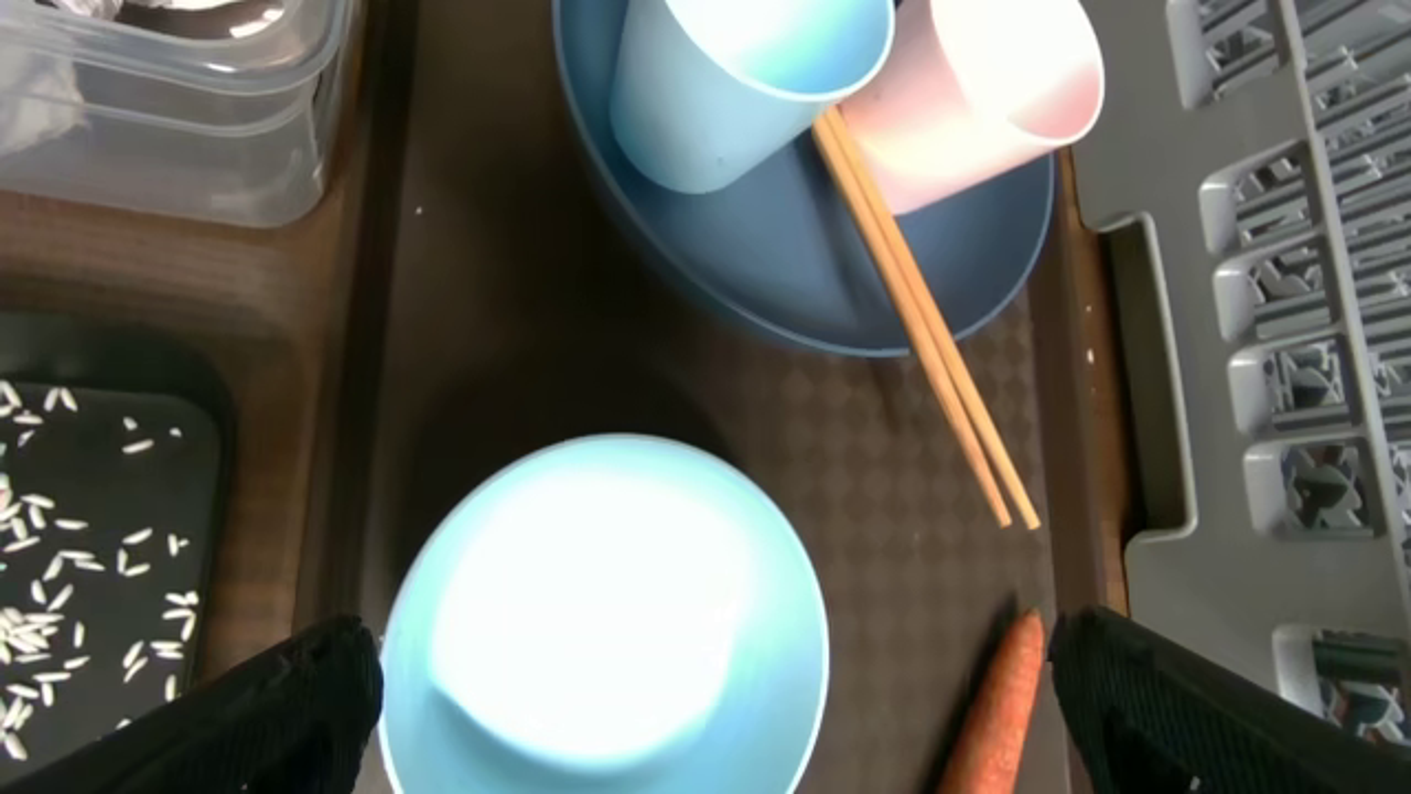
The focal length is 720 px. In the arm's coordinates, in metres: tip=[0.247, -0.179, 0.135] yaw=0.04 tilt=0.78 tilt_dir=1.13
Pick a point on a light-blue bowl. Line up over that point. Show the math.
Light-blue bowl: pixel (605, 647)
Spot straight below the gripper: (516, 598)
Error right in the image ≈ 0.027 m
Error up in the image ≈ -0.015 m
Image right, in the arm's axes = (cos(yaw), sin(yaw)) = (cos(0.04), sin(0.04)) = (0.999, 0.040)
Image up, in the arm's axes = (-sin(yaw), cos(yaw)) = (-0.040, 0.999)
Move = error right * image right + error up * image up = 0.027 * (0.999, 0.040) + (-0.015) * (-0.040, 0.999) = (0.028, -0.014) m
New position = tip + move = (0.247, -0.179) + (0.028, -0.014) = (0.275, -0.193) m
Distance to move = sqrt(0.028^2 + (-0.014)^2) = 0.031 m
Lined up before moving (within 0.02 m)? 0.031 >= 0.02, so no
